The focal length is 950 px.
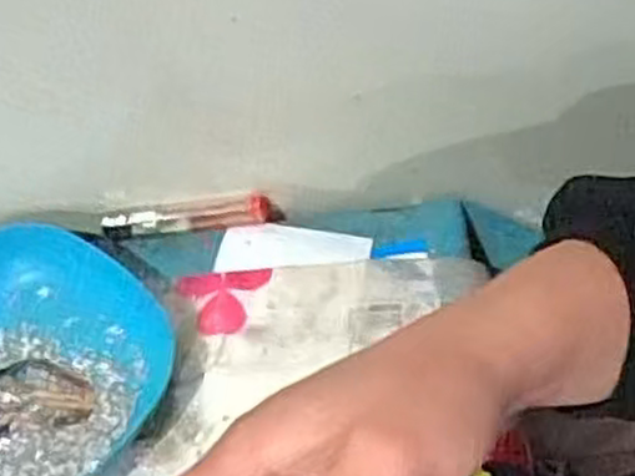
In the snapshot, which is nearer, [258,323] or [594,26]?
[594,26]

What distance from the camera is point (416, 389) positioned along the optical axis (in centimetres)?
27.8

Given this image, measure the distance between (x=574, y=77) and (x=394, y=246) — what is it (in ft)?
0.41

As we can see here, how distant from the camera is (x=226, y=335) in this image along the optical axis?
477mm

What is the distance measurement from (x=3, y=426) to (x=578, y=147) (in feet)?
1.02

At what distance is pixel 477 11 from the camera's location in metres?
0.40

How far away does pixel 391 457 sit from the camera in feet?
0.85

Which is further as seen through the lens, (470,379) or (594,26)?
(594,26)

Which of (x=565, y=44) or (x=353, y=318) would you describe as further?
(x=353, y=318)

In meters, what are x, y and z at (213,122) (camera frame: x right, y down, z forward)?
(-0.050, -0.056, 0.469)

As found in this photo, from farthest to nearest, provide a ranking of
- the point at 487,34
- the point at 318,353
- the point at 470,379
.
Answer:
the point at 318,353
the point at 487,34
the point at 470,379

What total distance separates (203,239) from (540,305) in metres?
0.24

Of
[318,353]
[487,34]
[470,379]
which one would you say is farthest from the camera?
[318,353]

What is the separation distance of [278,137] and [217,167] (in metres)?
0.04

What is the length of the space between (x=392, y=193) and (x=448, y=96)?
0.259 feet

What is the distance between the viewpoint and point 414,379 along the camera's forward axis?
28.1 cm

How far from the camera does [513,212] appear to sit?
1.740ft

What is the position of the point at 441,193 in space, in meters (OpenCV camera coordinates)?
(0.066, -0.024, 0.509)

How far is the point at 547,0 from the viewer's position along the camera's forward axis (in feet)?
1.30

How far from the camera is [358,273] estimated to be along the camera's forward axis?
0.48 meters

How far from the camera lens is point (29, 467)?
0.45m

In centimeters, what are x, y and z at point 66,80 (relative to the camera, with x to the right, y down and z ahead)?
(-11.7, -7.4, 46.0)

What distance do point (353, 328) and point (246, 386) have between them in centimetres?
5.8
